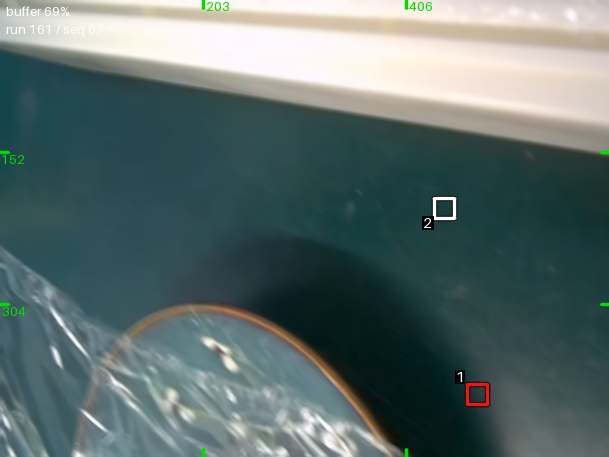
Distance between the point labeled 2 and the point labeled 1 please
6.5 centimetres.
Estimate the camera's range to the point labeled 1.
15.7 centimetres.
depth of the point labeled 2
16.7 centimetres.
